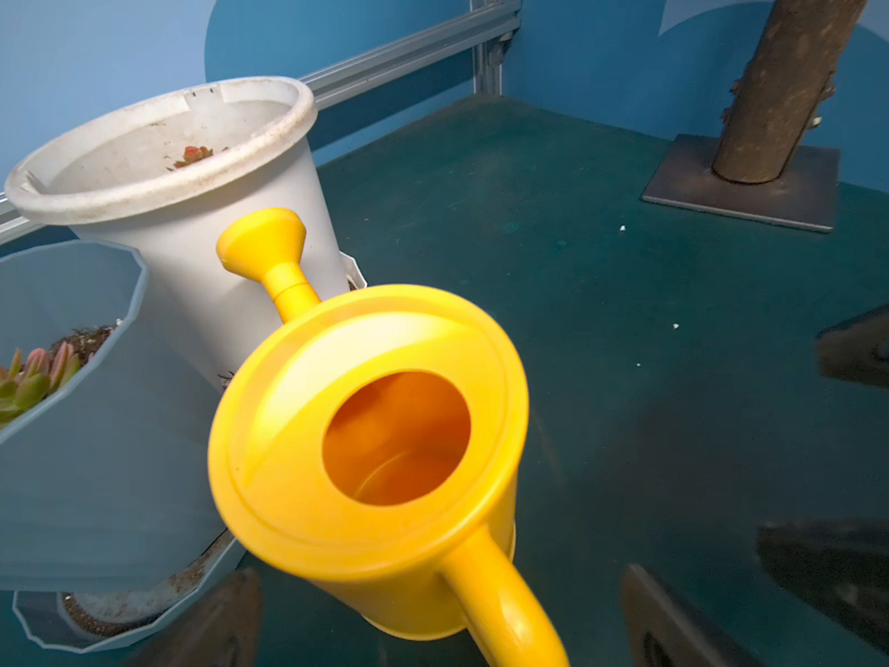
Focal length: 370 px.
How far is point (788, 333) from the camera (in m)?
0.251
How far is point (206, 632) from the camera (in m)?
0.074
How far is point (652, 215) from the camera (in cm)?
34.4
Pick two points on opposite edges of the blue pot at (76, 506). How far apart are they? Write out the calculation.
Physical size ≈ 14.5 cm
Edge pixels: (69, 242), (69, 590)
Size in the image = 590 - 242 = 348 px
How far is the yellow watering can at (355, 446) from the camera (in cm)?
9.7
